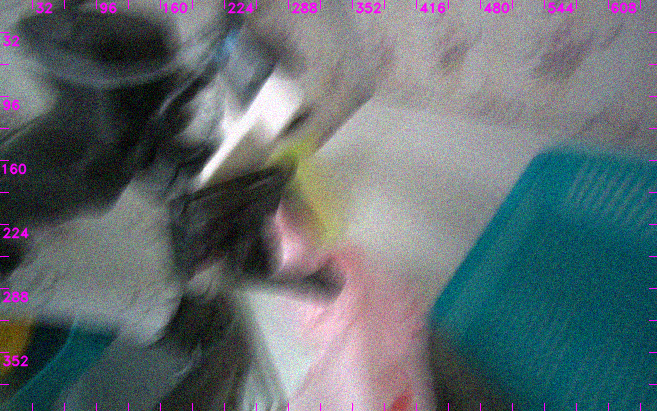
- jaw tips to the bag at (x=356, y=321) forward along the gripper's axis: 4.0cm
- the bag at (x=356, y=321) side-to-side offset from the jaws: 1.6cm to the right
